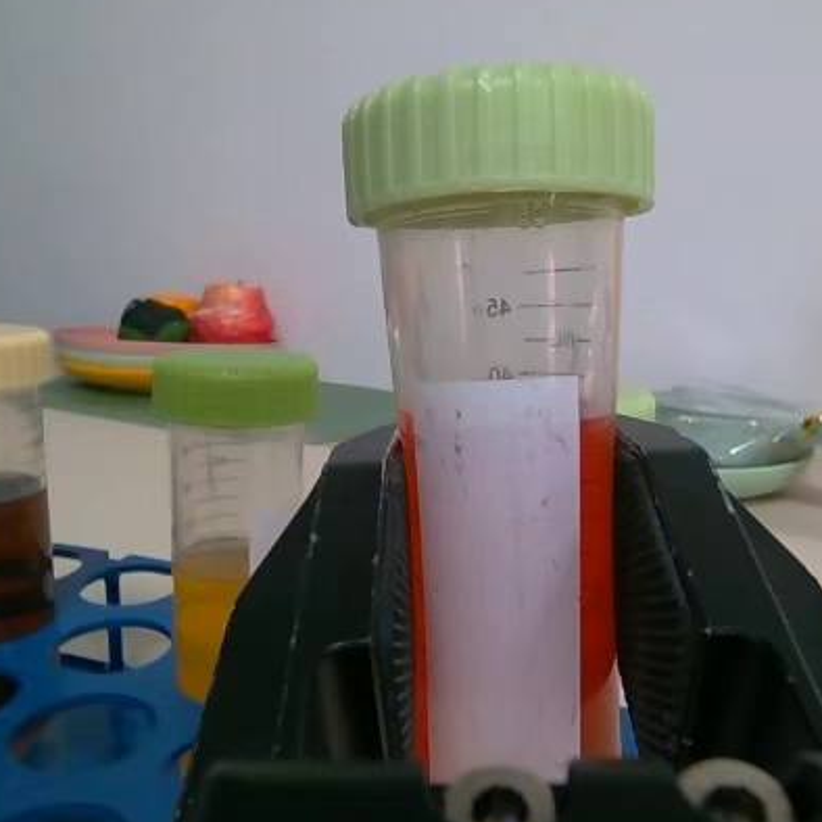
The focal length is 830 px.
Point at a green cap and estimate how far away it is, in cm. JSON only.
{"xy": [514, 128], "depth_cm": 7.0}
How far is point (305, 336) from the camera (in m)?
0.781
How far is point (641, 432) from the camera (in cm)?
9.2
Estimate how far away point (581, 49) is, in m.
0.621
